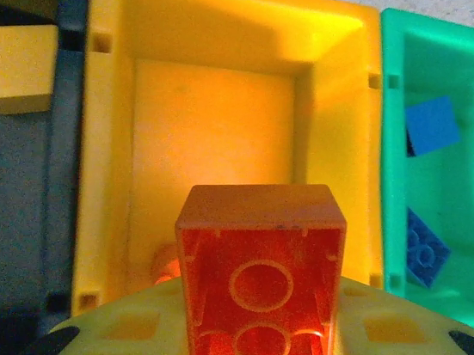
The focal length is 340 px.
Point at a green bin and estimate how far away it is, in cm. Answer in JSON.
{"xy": [468, 188], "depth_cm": 22.8}
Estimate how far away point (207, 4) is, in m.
0.133
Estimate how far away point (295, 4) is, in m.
0.139
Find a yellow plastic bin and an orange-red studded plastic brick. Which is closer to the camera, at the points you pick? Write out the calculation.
Yellow plastic bin: pixel (224, 80), depth ≈ 20.5 cm
Orange-red studded plastic brick: pixel (261, 246), depth ≈ 7.0 cm
Depths: 7.0 < 20.5
Closer to the camera: orange-red studded plastic brick
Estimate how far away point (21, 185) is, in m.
0.173
